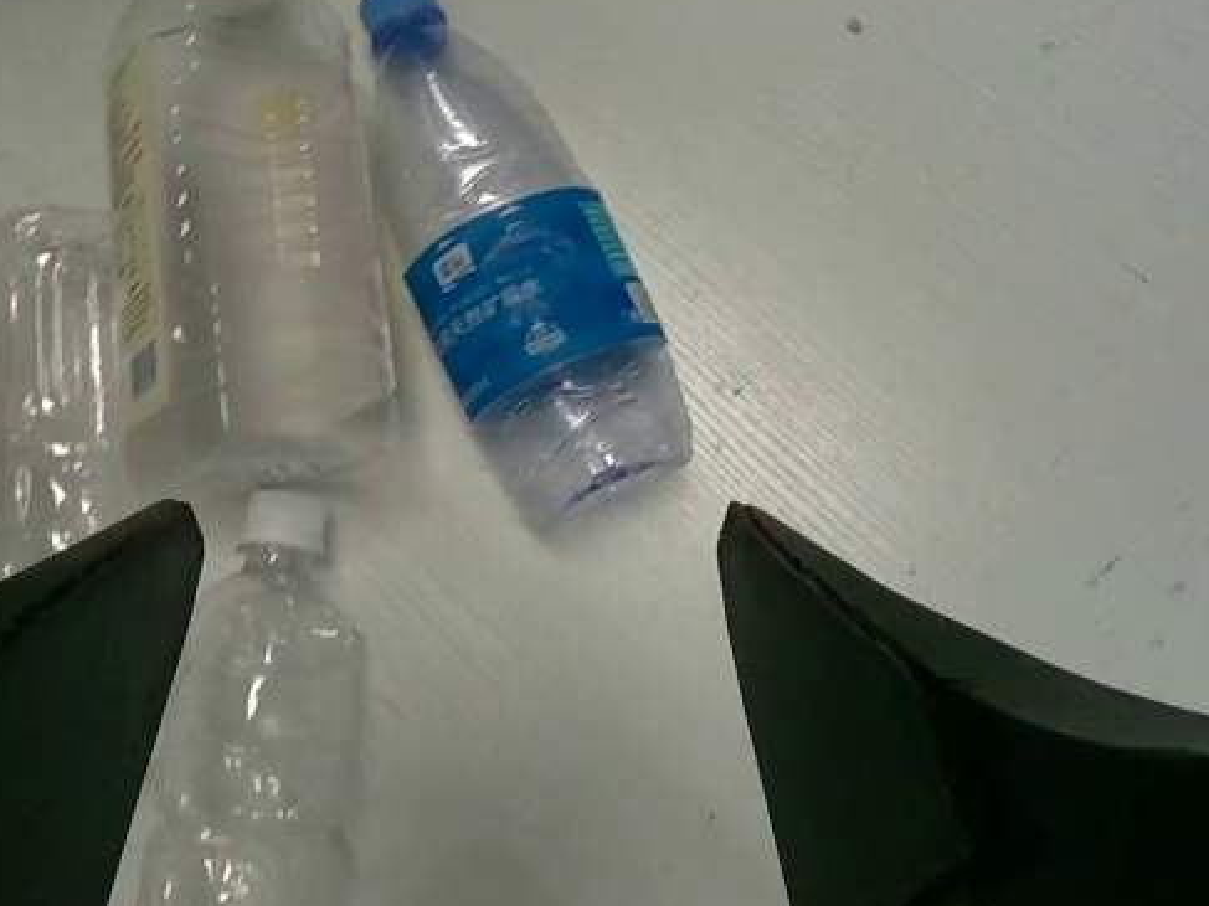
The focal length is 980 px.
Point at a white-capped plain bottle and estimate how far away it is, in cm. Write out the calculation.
Location: (254, 321)
Edges: (112, 191), (367, 181)
Apparent size = √((367 - 112)² + (191 - 181)²) = 255 px
True size ≈ 9.0 cm
Depth = focal length · true size / apparent size = 980 · 9.0 / 255 = 34.6 cm
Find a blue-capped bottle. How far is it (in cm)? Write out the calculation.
Location: (534, 304)
Edges: (407, 281), (596, 193)
Apparent size = √((596 - 407)² + (281 - 193)²) = 208 px
True size ≈ 7.7 cm
Depth = focal length · true size / apparent size = 980 · 7.7 / 208 = 36.3 cm
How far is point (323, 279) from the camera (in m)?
0.336
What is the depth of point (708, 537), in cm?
36.5
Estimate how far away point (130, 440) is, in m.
0.341
